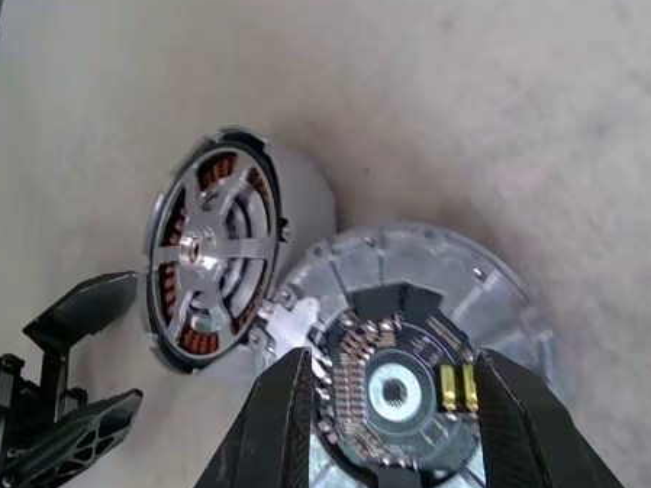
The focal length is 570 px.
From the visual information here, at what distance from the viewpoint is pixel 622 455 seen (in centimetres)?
13.4

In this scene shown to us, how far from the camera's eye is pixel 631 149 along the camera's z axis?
0.149 m

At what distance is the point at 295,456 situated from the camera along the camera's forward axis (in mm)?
75

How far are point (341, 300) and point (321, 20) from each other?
5.81 inches

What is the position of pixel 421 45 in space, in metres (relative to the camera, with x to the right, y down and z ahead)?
(0.034, -0.069, 0.205)

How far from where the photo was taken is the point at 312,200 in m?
0.201

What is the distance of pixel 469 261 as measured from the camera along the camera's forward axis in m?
0.140

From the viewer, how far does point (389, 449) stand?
0.137m

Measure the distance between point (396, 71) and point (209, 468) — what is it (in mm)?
171

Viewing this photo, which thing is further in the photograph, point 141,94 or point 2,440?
point 141,94

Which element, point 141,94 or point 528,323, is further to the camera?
point 141,94

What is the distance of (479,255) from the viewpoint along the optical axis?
0.141 metres

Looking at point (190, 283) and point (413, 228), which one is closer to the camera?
point (413, 228)

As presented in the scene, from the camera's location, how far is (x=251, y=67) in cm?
28.2

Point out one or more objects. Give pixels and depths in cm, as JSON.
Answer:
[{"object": "lid", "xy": [506, 299], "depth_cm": 13.6}]

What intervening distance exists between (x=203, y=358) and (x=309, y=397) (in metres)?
0.119

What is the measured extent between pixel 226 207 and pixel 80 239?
0.766 feet

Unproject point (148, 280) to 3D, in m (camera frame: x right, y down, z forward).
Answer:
(-0.074, 0.015, 0.239)
